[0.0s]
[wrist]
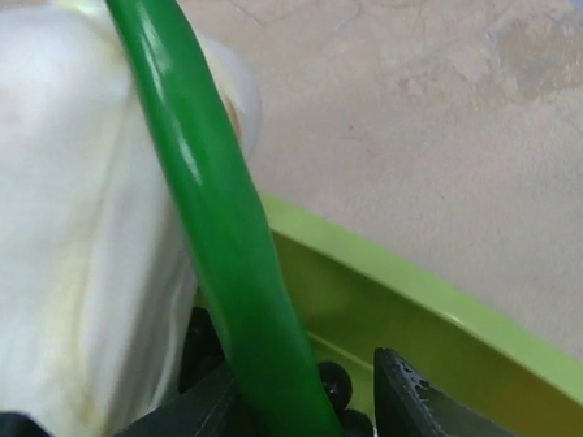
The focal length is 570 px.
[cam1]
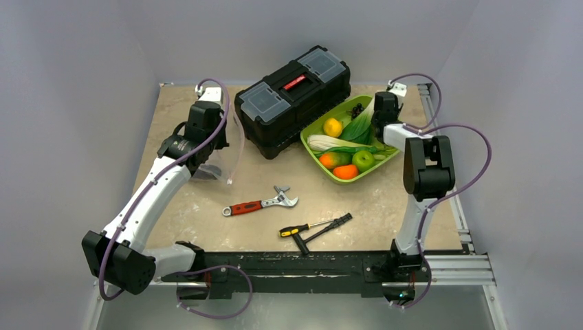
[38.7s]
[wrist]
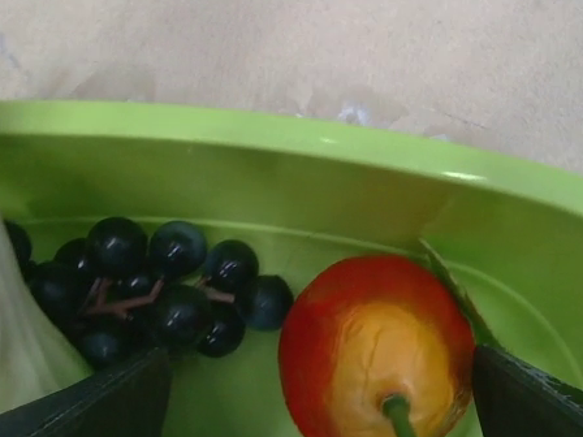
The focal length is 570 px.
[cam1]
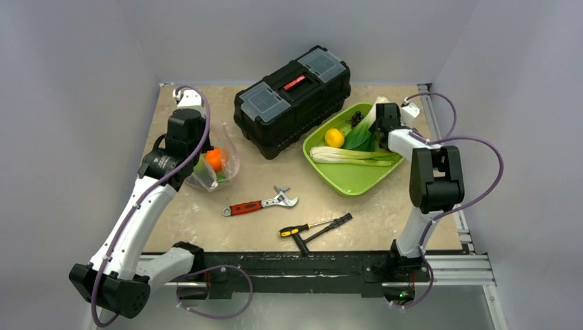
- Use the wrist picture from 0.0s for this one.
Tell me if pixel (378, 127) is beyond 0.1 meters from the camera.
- yes
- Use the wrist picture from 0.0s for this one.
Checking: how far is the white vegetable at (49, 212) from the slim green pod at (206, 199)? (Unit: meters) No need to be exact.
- approx 0.03 meters
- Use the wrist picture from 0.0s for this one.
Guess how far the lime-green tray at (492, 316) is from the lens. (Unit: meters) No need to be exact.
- That's 0.13 meters.
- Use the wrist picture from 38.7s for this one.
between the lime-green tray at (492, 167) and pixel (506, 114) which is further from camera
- It's pixel (506, 114).
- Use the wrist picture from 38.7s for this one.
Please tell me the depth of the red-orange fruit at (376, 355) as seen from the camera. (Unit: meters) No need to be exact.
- Depth: 0.12 meters.
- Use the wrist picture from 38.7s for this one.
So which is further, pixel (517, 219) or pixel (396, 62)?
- I'd go with pixel (396, 62).
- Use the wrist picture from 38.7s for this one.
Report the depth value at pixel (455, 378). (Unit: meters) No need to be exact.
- Pixel (455, 378) sits about 0.13 meters away.
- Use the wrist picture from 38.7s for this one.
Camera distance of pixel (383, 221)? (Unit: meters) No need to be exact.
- Maybe 0.16 meters.
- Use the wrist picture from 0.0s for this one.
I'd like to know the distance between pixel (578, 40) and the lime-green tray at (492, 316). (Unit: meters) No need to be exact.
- I get 0.18 meters.
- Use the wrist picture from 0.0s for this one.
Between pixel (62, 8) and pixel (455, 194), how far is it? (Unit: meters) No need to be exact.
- Roughly 0.17 meters.
